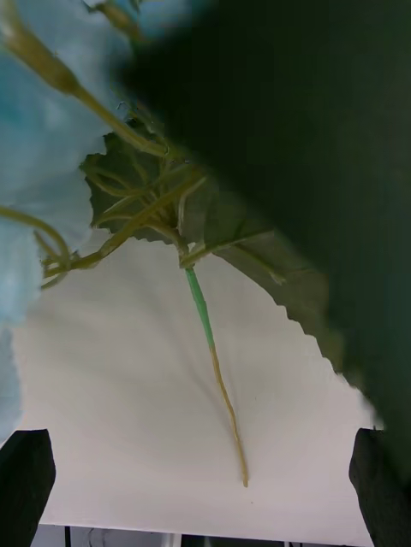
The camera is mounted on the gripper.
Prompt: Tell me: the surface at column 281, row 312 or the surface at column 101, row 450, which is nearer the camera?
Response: surface at column 281, row 312

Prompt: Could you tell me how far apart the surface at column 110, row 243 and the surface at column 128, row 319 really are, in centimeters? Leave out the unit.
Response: 4.1

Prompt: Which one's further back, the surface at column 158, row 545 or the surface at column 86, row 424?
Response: surface at column 158, row 545

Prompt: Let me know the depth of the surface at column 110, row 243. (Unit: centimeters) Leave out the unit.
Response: 14.2

